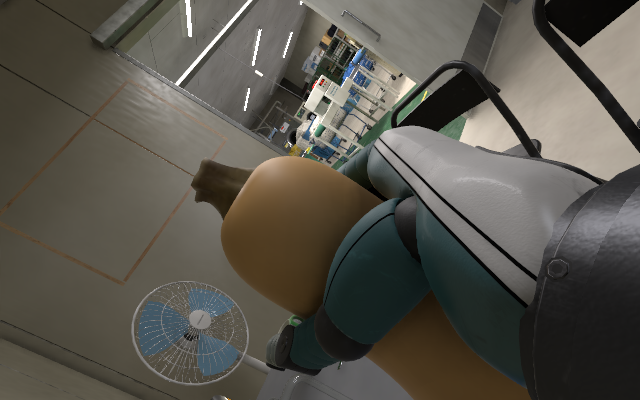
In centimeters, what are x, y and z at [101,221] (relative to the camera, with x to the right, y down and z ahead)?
(-101.5, 10.0, 145.9)

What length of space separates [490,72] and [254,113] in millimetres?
11840

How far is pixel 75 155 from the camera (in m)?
1.492

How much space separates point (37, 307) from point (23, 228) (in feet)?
1.131

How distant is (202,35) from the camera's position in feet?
16.085

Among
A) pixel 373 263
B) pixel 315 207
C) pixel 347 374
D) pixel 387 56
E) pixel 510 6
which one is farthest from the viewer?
pixel 510 6

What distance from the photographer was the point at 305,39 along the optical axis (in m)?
12.639

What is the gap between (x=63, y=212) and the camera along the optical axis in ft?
4.658

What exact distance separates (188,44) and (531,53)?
14.517 feet

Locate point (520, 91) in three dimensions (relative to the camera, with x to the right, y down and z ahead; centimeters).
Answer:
(125.1, -67.7, 196.0)

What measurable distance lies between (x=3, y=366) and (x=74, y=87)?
124.1 cm

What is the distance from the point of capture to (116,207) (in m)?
1.494

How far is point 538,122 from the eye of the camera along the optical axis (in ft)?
5.412

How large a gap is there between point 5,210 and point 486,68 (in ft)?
10.532

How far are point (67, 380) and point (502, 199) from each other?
64.66 inches

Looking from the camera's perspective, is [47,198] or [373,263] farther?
[47,198]

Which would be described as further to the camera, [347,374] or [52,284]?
[52,284]

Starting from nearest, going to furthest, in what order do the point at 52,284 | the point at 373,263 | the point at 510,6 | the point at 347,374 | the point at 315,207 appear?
the point at 373,263 → the point at 315,207 → the point at 347,374 → the point at 52,284 → the point at 510,6

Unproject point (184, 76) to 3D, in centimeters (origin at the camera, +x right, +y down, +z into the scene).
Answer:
(-192.9, -175.8, 447.3)

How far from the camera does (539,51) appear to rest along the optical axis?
79.28 inches

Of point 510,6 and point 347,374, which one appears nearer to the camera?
point 347,374

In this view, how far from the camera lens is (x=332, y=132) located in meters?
5.304

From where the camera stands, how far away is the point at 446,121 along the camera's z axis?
1.063 metres
